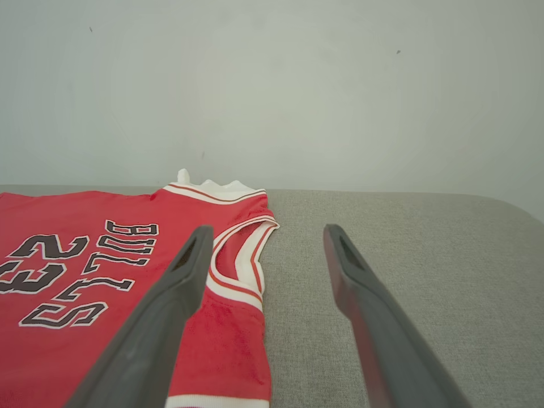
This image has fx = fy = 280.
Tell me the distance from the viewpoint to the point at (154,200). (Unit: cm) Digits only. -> 38.6
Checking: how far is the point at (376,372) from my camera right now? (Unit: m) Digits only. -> 0.062
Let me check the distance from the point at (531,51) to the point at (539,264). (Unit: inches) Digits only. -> 16.2
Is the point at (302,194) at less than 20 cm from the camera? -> no
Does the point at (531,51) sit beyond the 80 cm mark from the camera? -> no
